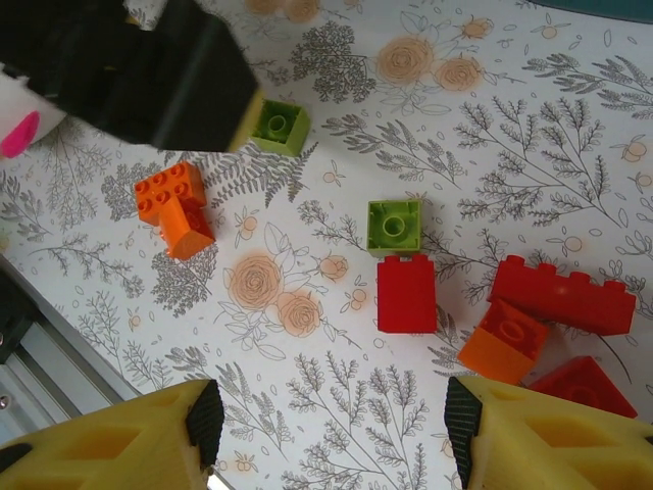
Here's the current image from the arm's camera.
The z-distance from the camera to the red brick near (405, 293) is 21.9cm.
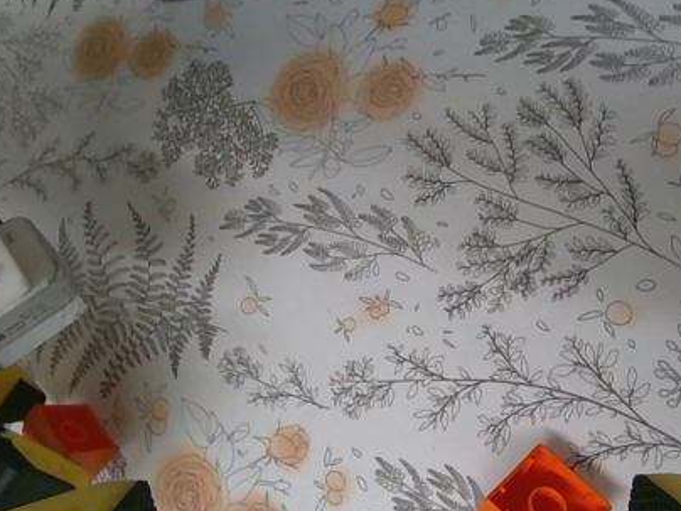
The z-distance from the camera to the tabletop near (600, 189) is 24.4cm.
